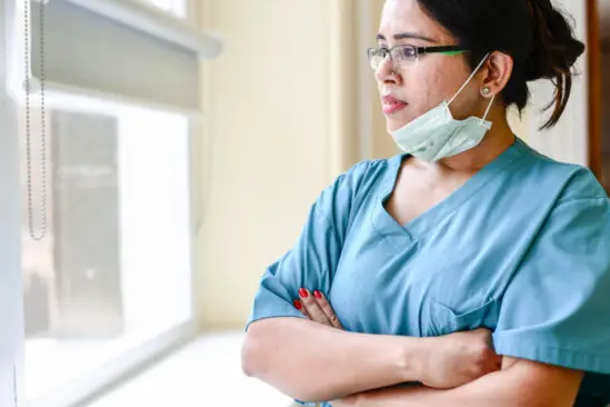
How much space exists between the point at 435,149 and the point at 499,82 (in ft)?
0.43

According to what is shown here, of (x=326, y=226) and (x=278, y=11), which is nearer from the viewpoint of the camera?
(x=326, y=226)

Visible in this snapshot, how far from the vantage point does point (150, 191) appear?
2.54 meters

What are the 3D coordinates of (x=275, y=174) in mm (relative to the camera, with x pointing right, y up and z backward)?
(-94, 92, -2649)

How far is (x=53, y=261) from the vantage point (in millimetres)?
2072

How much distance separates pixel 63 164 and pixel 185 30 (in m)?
0.45

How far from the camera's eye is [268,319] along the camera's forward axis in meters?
1.28

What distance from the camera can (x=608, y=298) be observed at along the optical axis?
3.54ft

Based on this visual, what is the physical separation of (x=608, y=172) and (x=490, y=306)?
1121 cm

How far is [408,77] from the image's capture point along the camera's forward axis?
1218mm

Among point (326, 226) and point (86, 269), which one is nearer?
point (326, 226)

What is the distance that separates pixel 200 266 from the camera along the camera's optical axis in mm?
2657

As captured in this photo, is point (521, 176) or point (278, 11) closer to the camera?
point (521, 176)

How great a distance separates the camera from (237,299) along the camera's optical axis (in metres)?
2.67

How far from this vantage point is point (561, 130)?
8.24 ft

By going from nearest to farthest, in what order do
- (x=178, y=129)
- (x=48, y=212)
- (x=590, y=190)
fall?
(x=590, y=190)
(x=48, y=212)
(x=178, y=129)

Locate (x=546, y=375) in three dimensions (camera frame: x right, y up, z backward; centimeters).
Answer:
(30, -22, -106)

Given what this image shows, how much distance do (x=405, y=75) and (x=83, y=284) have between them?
4.47ft

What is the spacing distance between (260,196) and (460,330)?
1572 millimetres

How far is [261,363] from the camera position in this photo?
1254mm

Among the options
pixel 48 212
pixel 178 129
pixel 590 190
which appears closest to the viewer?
pixel 590 190

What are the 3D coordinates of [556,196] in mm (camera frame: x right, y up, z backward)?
(335, 10, -1132)

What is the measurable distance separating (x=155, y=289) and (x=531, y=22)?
1648mm
